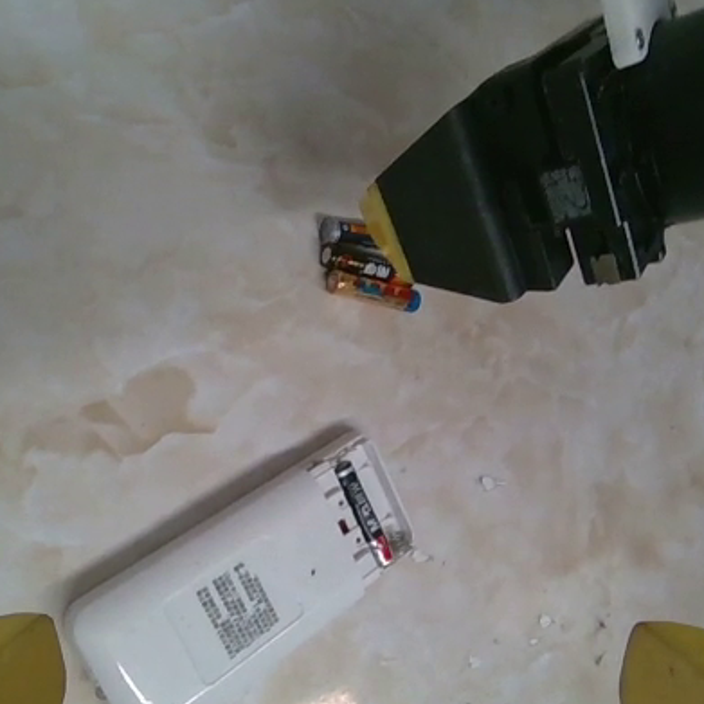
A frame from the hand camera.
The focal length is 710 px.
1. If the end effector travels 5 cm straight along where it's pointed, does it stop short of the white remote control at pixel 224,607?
yes
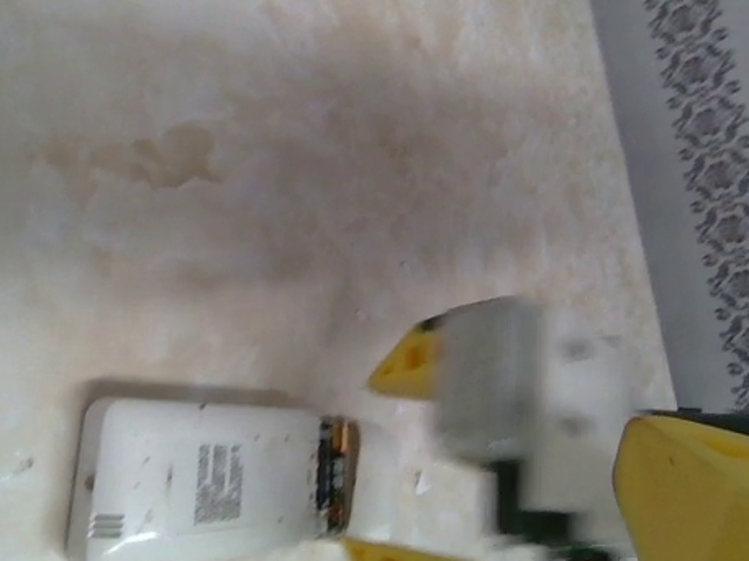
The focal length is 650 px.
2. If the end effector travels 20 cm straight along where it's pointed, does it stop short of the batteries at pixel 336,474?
no
